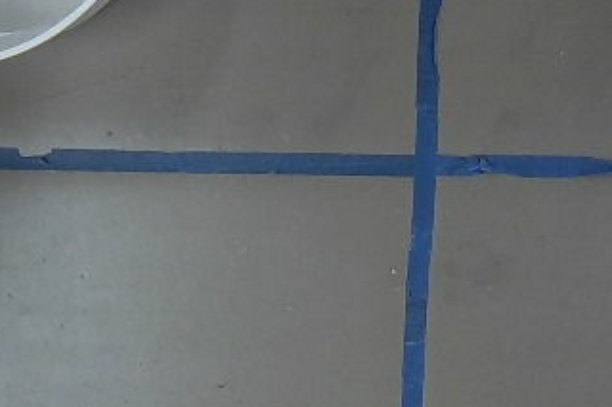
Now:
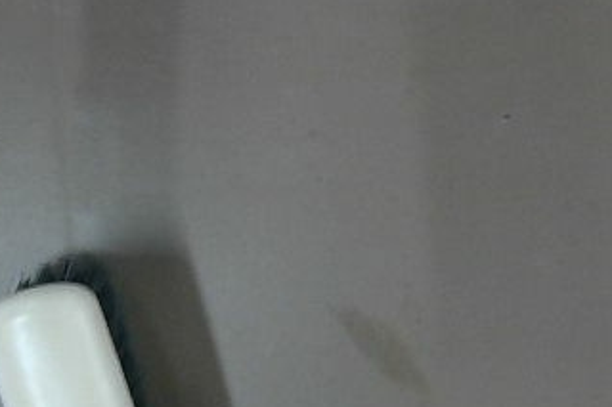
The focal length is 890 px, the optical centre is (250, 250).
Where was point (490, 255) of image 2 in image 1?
out of view
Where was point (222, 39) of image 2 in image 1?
[25, 312]
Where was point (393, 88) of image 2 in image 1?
[143, 359]
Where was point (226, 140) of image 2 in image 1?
[24, 381]
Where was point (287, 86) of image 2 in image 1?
[69, 349]
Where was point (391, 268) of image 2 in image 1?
out of view
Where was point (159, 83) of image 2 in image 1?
out of view
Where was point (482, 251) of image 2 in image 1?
out of view
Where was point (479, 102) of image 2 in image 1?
[202, 374]
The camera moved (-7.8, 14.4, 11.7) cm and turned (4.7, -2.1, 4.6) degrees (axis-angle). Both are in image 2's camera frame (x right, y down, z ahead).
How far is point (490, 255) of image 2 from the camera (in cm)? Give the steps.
Same point in image 1: out of view, so can't triangulate
Depth by eye ≈ 30.4 cm
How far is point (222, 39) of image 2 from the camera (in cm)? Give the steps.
Same point in image 1: (25, 312)
Lens distortion: small
With the camera's turn undone = (25, 312) rotated by (-4.7, 2.1, -4.6) degrees = (66, 402)
Disparity in y = 402 - 39 = 363 px
Pixels from centre = 402 - 250 = 152 px
Depth = (focal length * move down - pixels from centre * move ahead) / disparity = (890 * 14.4 - 152 * 11.7) / 363 = (12816 - 1778.4) / 363 = 11037.6 / 363 = 30.4 cm
